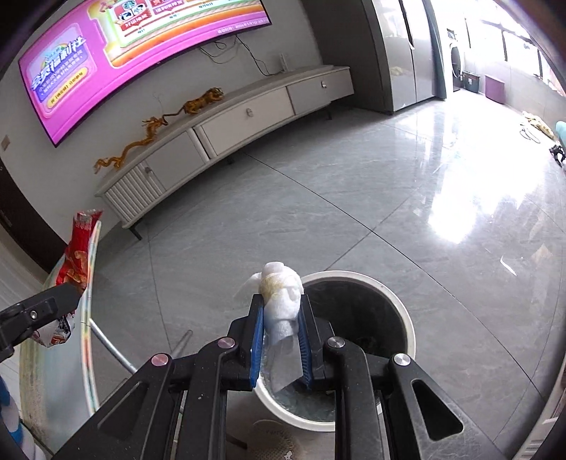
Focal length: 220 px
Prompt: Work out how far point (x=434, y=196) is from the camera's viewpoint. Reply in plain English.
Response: Looking through the camera, point (x=434, y=196) is about 70.0 cm away.

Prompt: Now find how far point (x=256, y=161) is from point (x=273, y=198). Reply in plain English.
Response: Taking depth into account, point (x=273, y=198) and point (x=256, y=161) are 40.5 cm apart.

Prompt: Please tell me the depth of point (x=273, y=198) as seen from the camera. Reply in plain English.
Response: From where the picture was taken, point (x=273, y=198) is about 94.1 cm away.

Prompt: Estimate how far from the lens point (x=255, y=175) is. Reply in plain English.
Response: In camera coordinates, point (x=255, y=175) has a depth of 110.6 cm.

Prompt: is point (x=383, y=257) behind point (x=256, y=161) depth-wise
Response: No.

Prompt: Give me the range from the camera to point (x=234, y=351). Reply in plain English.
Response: Point (x=234, y=351) appears at a camera distance of 7.5 cm.

